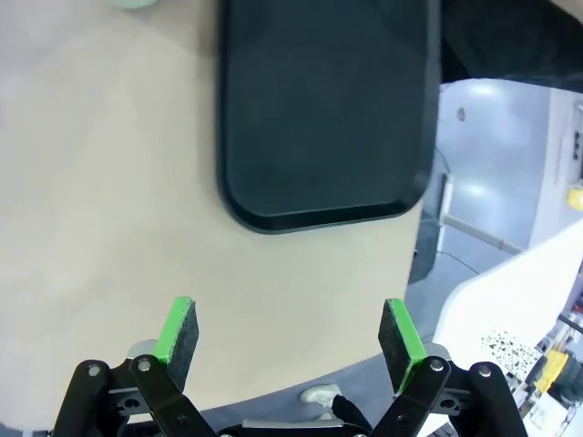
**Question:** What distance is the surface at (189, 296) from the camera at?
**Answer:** Around 12.1 inches

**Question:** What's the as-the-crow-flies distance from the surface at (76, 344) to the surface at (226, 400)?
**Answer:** Around 8.0 inches

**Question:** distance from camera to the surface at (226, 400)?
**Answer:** Around 14.9 inches

